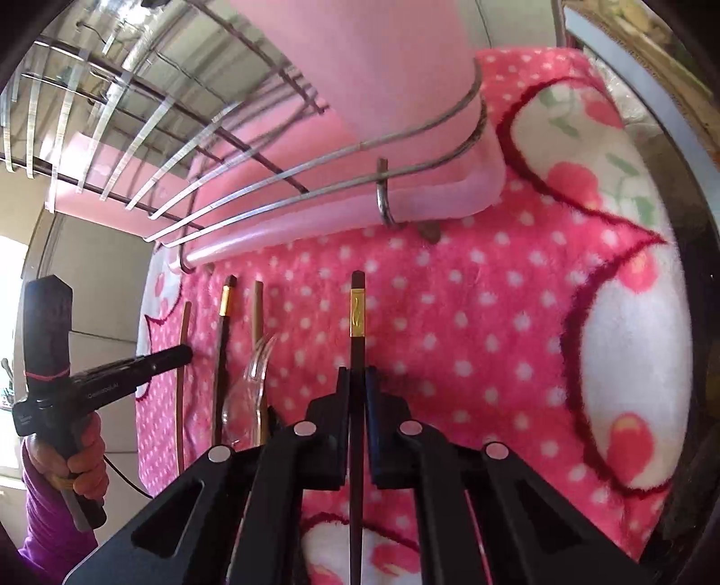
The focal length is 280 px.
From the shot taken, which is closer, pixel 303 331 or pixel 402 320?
pixel 402 320

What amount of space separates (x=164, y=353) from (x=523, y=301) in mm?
253

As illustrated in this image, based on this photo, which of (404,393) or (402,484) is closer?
(402,484)

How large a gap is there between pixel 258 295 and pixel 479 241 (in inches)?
5.43

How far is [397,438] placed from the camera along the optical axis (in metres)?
0.073

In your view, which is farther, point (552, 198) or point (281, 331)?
point (281, 331)

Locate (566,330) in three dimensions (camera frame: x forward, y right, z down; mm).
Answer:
(94, 88, 10)

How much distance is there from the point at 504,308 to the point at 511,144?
9.3 cm

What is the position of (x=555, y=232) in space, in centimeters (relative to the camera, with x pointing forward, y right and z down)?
(10.3, 9.2, -3.5)

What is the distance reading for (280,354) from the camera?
164mm

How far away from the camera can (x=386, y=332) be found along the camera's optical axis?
0.135 meters

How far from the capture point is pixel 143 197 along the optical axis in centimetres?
14.8

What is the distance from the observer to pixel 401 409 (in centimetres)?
8.9

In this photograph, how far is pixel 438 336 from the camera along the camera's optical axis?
0.122m

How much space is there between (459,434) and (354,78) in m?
0.140

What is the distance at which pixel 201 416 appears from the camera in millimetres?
195

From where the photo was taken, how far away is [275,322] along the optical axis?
171 mm

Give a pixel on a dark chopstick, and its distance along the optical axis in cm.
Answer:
(357, 324), 12.3 cm

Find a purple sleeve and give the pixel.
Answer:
(50, 518)
